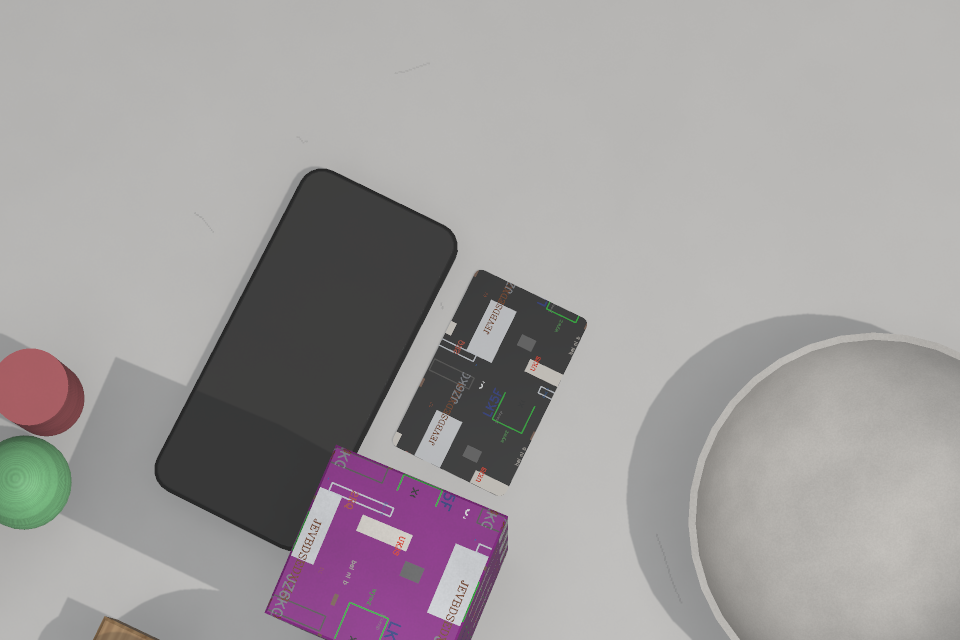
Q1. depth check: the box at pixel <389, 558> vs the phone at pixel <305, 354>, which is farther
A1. phone

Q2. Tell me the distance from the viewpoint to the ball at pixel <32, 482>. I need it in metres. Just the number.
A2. 1.082

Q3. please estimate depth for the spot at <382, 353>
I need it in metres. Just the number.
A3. 1.120

